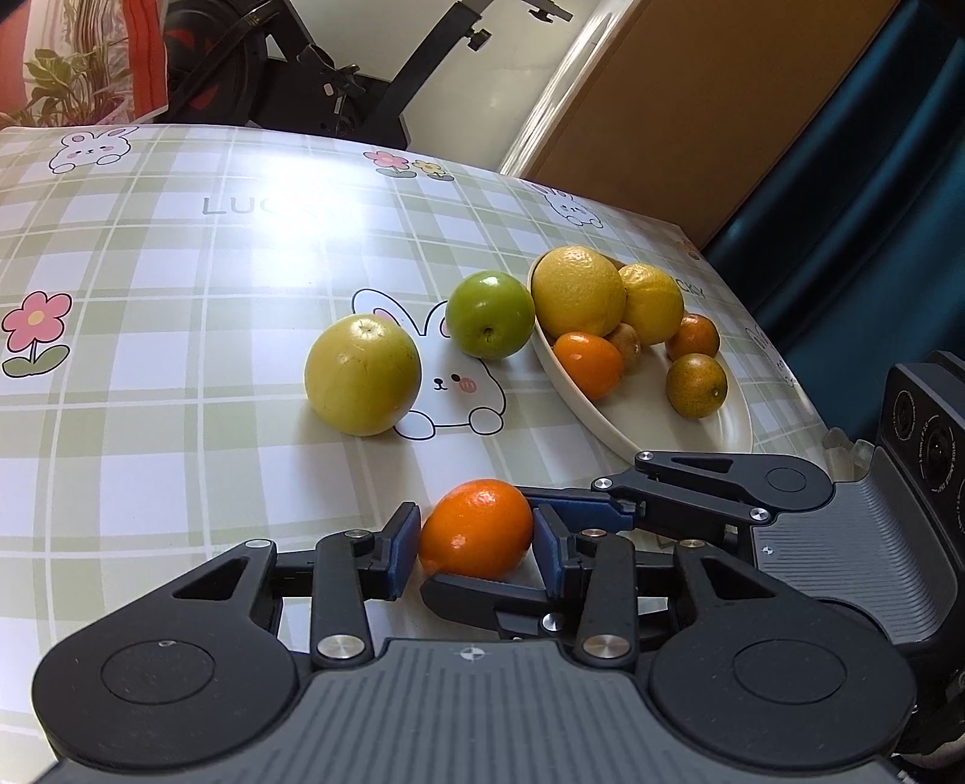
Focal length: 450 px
Viewing this image upside down (turned, not mirrored), which side of the green fruit at (x=363, y=368) is the small orange at (x=591, y=360) on, left or right? Answer: left
A shout from the camera bounces off each object. Which of the green fruit at (x=363, y=368) or the small orange at (x=591, y=360) sends its echo back quicker? Answer: the green fruit
If the gripper is at the image centre, which way, right or left, must it move in the image to get away from the green plaid cloth at (x=202, y=254)? Answer: right
Suppose a toss meant for the green fruit at (x=363, y=368) hit the small orange at (x=591, y=360) instead. Did it go wide to the right or left of the target, as seen by the camera? Answer: right
